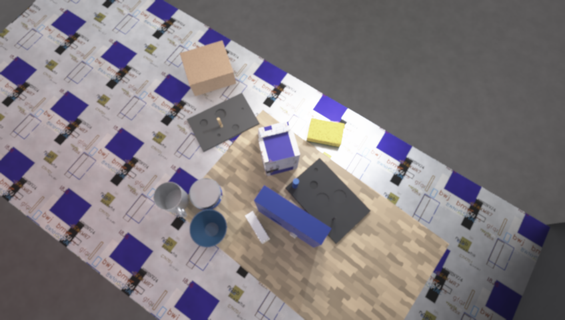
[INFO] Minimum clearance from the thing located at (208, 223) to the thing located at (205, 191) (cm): 1.1
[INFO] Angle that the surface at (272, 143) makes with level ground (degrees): 0
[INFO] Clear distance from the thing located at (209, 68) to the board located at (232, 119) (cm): 4.1
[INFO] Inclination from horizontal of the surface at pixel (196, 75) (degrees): 0
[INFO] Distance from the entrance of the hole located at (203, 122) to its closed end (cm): 0.6
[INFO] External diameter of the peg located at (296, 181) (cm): 1.6
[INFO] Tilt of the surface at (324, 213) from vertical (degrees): 90
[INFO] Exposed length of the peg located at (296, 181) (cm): 5.4
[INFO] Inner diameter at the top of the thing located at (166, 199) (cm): 7.0
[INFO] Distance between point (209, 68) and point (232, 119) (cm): 16.3
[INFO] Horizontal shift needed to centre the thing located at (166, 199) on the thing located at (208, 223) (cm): 12.8
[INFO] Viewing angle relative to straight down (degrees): 17
